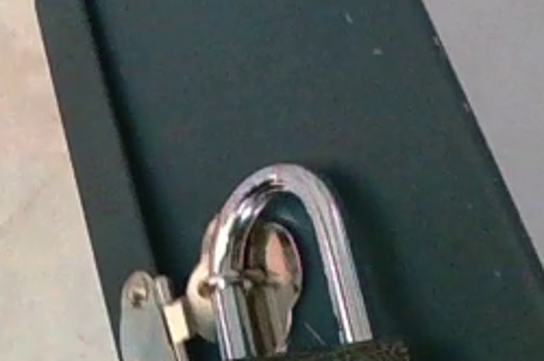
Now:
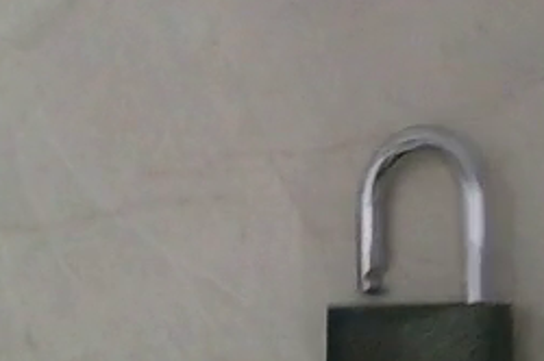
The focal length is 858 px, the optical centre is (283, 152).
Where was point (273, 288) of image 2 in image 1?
out of view
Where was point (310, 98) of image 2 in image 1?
out of view
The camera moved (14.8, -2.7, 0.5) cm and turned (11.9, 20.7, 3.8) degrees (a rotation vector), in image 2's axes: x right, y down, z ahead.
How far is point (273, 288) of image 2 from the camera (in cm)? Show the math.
Same point in image 1: out of view, so can't triangulate
Estimated depth ~ 16.4 cm
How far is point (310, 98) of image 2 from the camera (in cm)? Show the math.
Same point in image 1: out of view, so can't triangulate
Estimated depth ~ 16.9 cm
